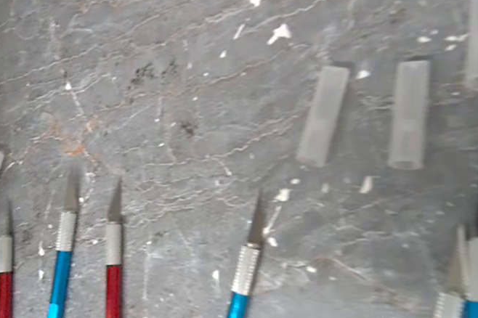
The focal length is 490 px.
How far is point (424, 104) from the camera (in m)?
0.19
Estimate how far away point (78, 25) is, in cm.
30.1
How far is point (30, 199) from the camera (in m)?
0.30
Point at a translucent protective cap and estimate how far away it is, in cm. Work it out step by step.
Pixel: (314, 147)
Endpoints: (309, 165), (335, 66)
Apparent span = √((335 − 309)² + (165 − 66)²) = 102 px
True span ≈ 4.2 cm
Distance = focal length × true span / apparent span = 490 × 4.2 / 102 = 20.2 cm
